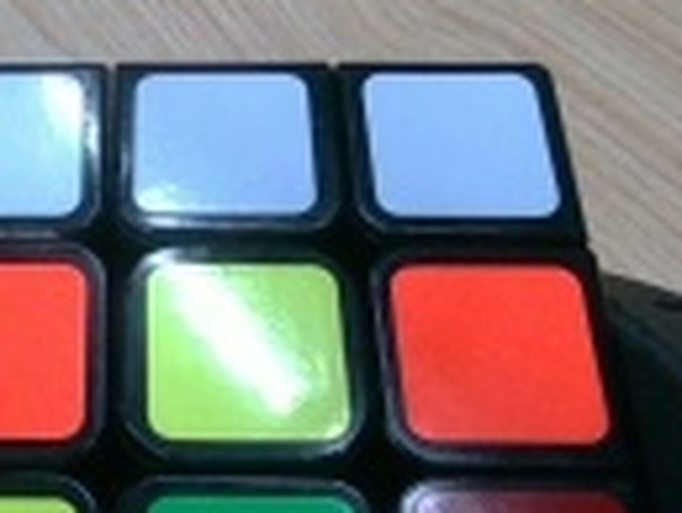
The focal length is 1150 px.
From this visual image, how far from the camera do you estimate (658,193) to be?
0.555ft

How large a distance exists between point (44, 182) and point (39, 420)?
18 millimetres

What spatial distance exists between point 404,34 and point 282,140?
100 mm

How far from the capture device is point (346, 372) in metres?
0.076

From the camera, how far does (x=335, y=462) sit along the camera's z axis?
0.241ft

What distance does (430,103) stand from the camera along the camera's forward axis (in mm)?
87

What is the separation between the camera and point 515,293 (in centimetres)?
8.2

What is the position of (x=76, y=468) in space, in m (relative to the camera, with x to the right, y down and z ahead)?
(-0.017, 0.013, 0.070)

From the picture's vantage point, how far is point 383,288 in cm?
7.9

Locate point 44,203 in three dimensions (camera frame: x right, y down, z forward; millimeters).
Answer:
(-21, -4, 78)

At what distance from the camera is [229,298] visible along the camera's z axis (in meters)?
0.076

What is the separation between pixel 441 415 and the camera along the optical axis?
7.6 centimetres

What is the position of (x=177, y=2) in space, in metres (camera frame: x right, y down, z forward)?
(-0.026, -0.039, 0.176)

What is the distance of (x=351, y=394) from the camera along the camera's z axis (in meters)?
0.075

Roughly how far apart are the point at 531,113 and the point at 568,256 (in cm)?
1.1
